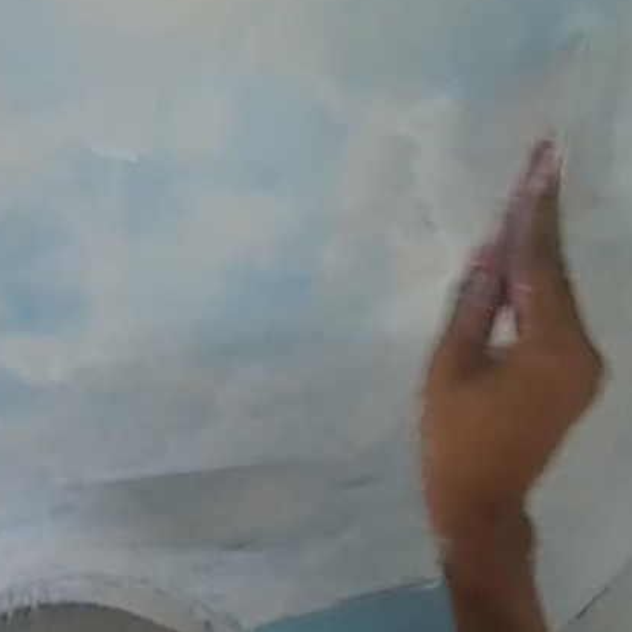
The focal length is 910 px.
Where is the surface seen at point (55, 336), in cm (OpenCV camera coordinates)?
(-13.4, 1.1, 46.4)

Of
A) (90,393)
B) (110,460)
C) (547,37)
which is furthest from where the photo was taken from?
(110,460)

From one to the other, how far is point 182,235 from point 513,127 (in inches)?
6.26

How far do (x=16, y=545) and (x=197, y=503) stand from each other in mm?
136

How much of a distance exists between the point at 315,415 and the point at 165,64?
29.6cm

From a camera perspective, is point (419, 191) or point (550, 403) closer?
point (550, 403)

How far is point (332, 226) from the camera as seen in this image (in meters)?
0.462

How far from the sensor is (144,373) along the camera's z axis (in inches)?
20.26

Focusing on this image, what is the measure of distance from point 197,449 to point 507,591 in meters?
0.250

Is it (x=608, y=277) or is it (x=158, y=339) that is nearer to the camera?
(x=158, y=339)

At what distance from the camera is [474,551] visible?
402mm

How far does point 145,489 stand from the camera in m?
0.614

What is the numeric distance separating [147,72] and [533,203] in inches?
6.59

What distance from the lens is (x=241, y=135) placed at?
395mm

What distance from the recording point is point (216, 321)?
19.68 inches

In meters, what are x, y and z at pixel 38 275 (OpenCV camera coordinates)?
(-0.129, -0.018, 0.423)

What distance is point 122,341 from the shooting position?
48.6cm

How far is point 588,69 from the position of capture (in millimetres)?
421

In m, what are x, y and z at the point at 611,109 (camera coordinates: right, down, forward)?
(0.139, -0.095, 0.454)

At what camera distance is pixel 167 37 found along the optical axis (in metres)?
0.350

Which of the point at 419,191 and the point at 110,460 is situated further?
the point at 110,460

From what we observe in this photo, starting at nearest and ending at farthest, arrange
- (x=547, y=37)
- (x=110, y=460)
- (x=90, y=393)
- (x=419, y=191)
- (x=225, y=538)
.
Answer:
1. (x=547, y=37)
2. (x=419, y=191)
3. (x=90, y=393)
4. (x=110, y=460)
5. (x=225, y=538)

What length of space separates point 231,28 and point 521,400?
19.3 centimetres
